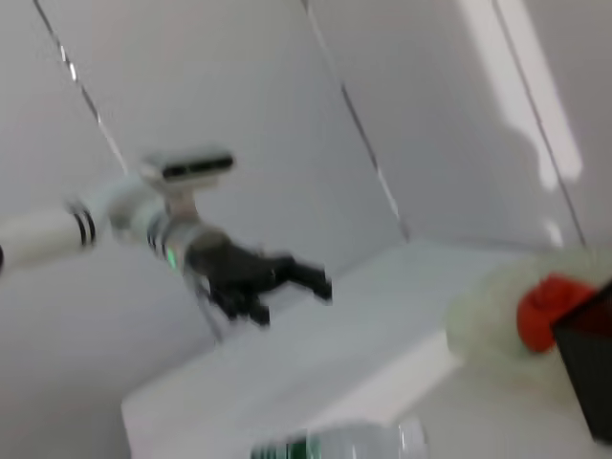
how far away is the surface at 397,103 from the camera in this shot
Roughly 923 millimetres.
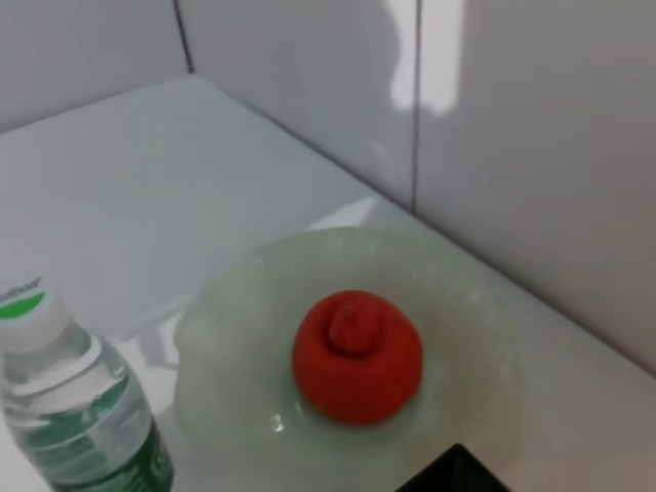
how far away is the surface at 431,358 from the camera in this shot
Roughly 438 millimetres.
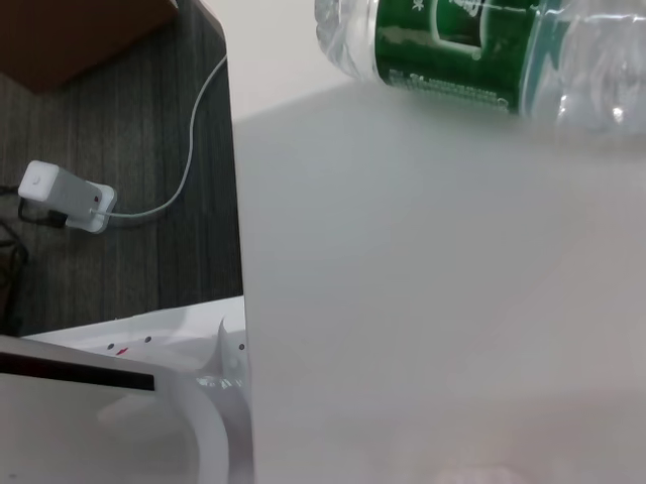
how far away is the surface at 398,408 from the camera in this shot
Roughly 225 millimetres.
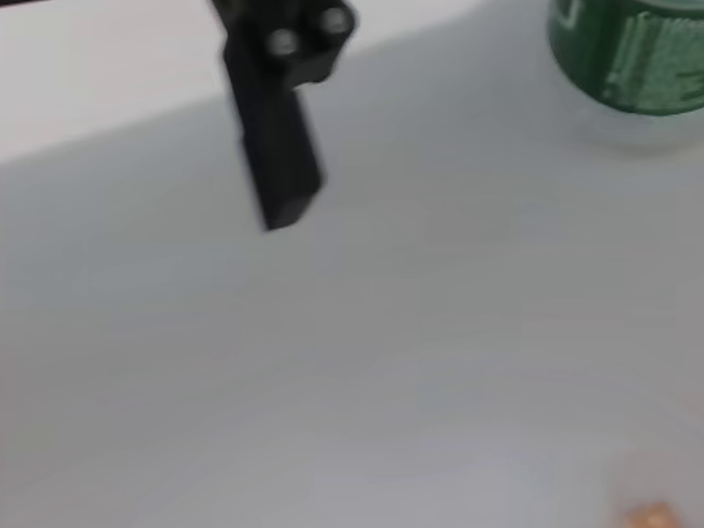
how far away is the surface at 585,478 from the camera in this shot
Roughly 269 millimetres.
